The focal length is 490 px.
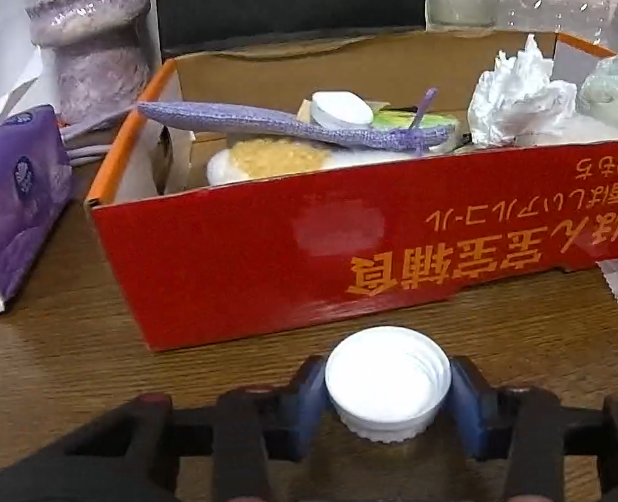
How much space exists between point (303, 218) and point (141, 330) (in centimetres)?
8.3

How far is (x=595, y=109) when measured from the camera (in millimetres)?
263

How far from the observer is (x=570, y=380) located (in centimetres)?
16.1

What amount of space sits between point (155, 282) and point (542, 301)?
0.162 metres

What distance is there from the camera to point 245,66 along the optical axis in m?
0.351

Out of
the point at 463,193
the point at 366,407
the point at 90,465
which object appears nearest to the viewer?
the point at 90,465

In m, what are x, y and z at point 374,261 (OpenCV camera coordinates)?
(0.025, 0.004, 0.183)

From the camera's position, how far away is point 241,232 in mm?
167

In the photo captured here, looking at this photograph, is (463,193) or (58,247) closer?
(463,193)

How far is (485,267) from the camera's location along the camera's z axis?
196 millimetres

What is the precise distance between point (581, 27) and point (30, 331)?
62.8 cm

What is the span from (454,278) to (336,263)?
53mm

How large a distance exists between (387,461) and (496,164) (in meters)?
0.111

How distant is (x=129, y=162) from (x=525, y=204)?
167mm

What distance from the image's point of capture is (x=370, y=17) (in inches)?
16.76

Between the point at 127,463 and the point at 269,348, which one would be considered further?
the point at 269,348

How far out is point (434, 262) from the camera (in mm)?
189

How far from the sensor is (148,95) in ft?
0.843

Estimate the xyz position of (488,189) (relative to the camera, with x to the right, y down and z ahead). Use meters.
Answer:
(0.066, -0.023, 0.170)

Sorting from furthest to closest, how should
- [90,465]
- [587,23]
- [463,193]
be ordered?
[587,23]
[463,193]
[90,465]

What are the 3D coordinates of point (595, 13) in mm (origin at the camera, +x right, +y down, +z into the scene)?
(343, -300, 474)

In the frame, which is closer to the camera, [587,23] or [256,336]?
[256,336]

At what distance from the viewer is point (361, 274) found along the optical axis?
18.7 centimetres
